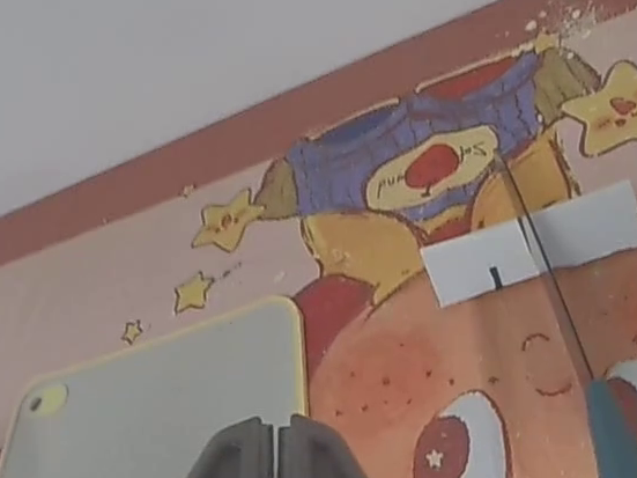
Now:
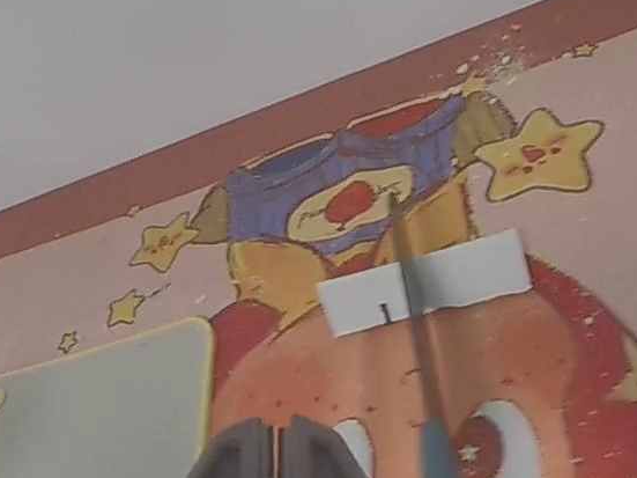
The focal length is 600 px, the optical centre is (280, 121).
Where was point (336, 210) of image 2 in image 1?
[418, 175]
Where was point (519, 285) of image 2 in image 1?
[635, 239]
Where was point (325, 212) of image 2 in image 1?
[405, 178]
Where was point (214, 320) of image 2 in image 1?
[298, 298]
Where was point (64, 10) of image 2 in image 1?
out of view
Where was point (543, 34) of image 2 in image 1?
out of view
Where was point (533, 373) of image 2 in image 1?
out of view
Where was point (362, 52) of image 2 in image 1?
[421, 15]
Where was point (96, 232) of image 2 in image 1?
[149, 215]
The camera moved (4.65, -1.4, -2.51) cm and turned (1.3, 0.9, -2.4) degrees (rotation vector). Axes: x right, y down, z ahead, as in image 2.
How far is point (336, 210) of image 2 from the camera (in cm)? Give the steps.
Same point in image 1: (418, 175)
Lens distortion: small
With the camera's turn undone = (418, 175) rotated by (-1.3, -0.9, 2.4) degrees = (406, 194)
Disparity in x = 406 - 336 = 70 px
Pixels from centre = 406 - 280 = 126 px
Depth = (focal length * move right - pixels from centre * move ahead) / disparity = (600 * 4.65 - 126 * (-2.51)) / 70 = (2790 - (-316.26)) / 70 = 3106.26 / 70 = 44.4 cm
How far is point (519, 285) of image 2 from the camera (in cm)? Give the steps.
Same point in image 1: (635, 239)
Lens distortion: too large to triangulate
Depth ≈ 30.6 cm
